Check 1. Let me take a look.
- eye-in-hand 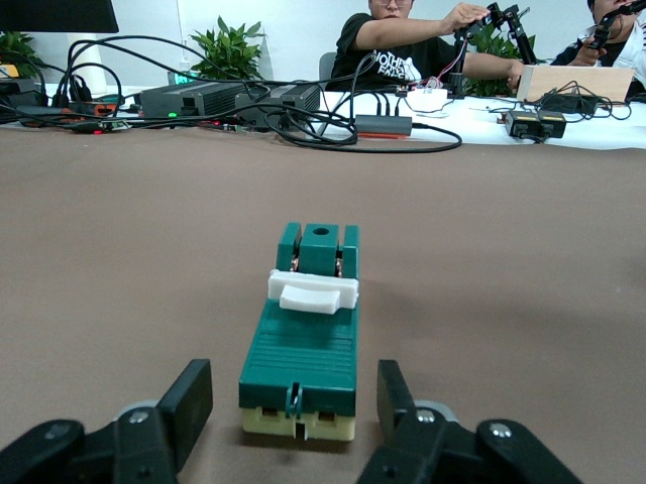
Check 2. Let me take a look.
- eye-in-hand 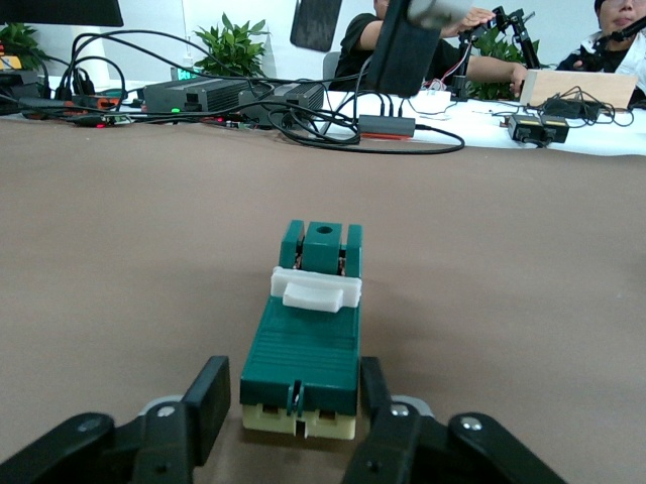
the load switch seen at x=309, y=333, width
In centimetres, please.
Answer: I'd put it at 4.3 centimeters.
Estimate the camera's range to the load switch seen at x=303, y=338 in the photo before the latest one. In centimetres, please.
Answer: I'd estimate 16.1 centimeters.
